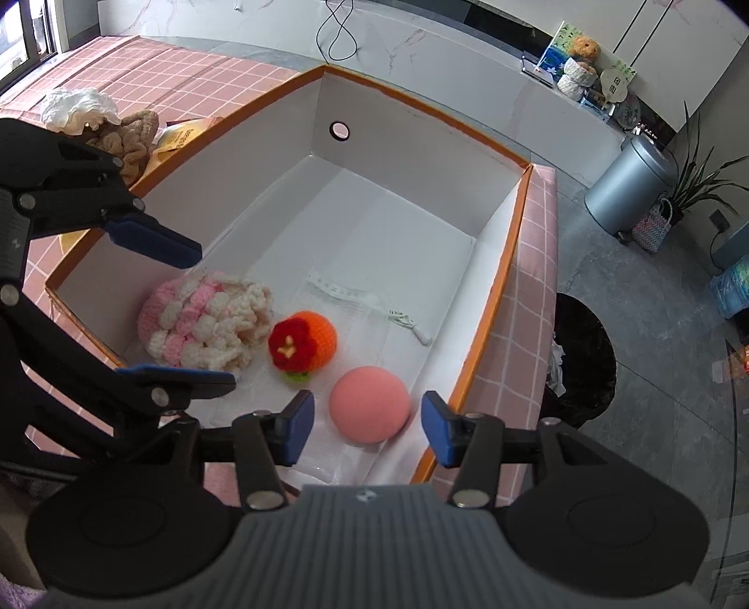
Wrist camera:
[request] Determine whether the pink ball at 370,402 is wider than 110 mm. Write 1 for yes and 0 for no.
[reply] 0
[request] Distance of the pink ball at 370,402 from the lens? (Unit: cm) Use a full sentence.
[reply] The pink ball at 370,402 is at a depth of 22.8 cm.
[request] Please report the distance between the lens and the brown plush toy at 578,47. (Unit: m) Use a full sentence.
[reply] The z-distance from the camera to the brown plush toy at 578,47 is 0.880 m.
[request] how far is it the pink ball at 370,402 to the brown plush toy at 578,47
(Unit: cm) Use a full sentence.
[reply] A straight line from the pink ball at 370,402 to the brown plush toy at 578,47 would be 152.1 cm long.
